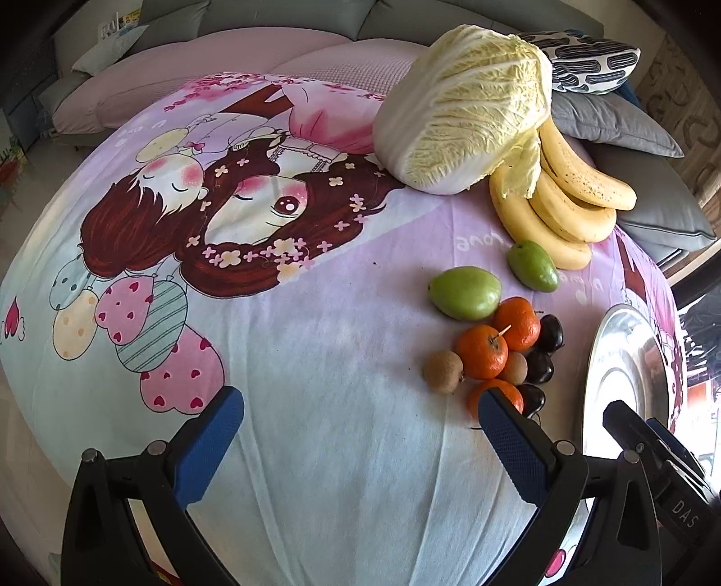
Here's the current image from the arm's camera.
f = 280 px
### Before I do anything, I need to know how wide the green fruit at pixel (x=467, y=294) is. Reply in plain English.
The real width of the green fruit at pixel (x=467, y=294) is roughly 0.037 m.

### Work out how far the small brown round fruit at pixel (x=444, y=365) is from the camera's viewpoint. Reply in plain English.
The depth of the small brown round fruit at pixel (x=444, y=365) is 0.162 m.

